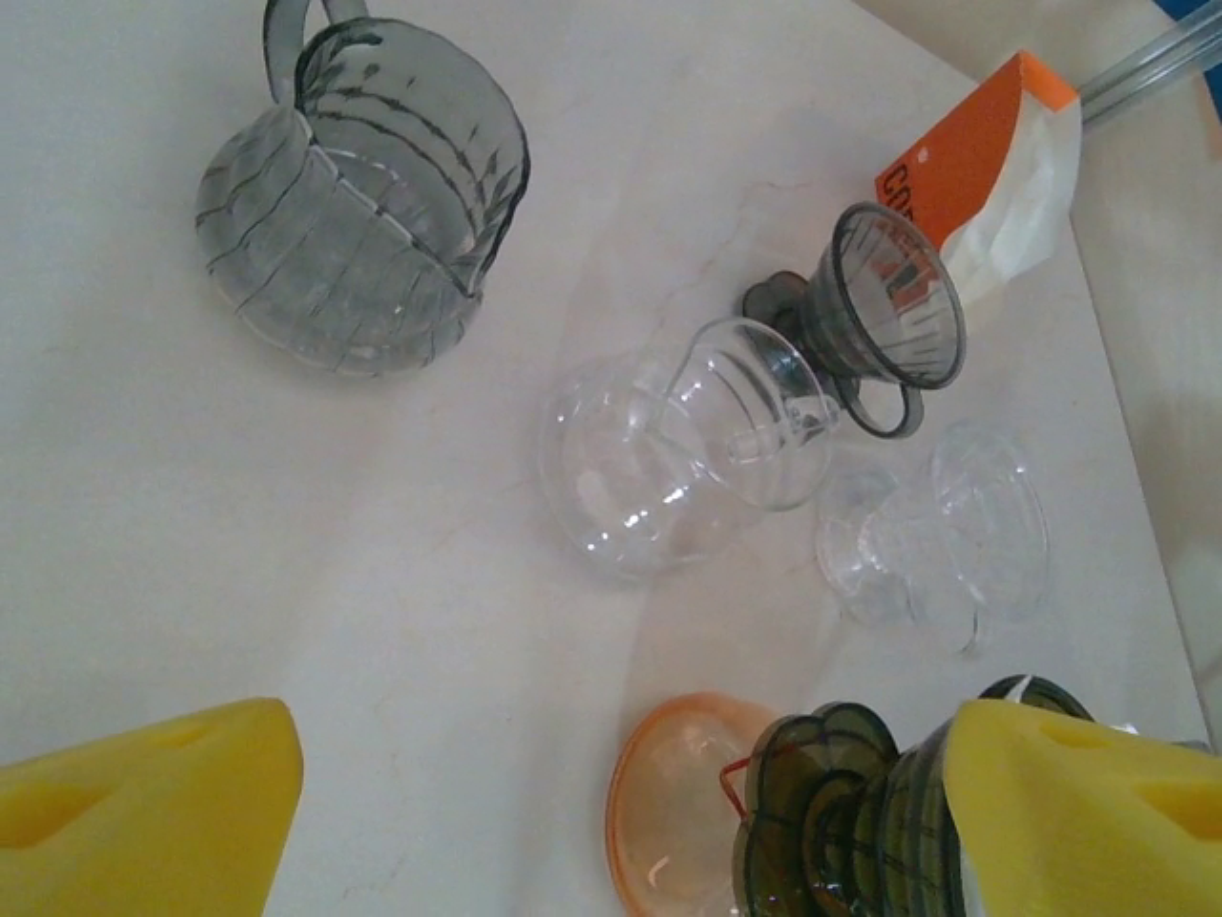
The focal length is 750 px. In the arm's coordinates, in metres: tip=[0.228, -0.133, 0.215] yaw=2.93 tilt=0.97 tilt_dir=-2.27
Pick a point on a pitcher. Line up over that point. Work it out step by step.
Pitcher: pixel (354, 214)
Spot straight below the gripper: (280, 744)
Error right in the picture ≈ -0.019 m, ignoring height (the point only appears right of the landing spot because of the viewpoint)
Error up in the picture ≈ 0.149 m
Picture right, in the arm's axes = (cos(yaw), sin(yaw)) = (cos(2.93), sin(2.93)) = (-0.978, 0.210)
Picture up, in the arm's axes = (-sin(yaw), cos(yaw)) = (-0.210, -0.978)
Move = error right · picture right + error up · picture up = -0.019 · (-0.978, 0.210) + 0.149 · (-0.210, -0.978) = (-0.013, -0.150) m
New position = tip + move = (0.228, -0.133) + (-0.013, -0.150) = (0.215, -0.283) m
Length of the move = √((-0.013)² + (-0.150)²) = 0.151 m
Lined up already (within 0.02 m)? 0.151 ≥ 0.02, so no
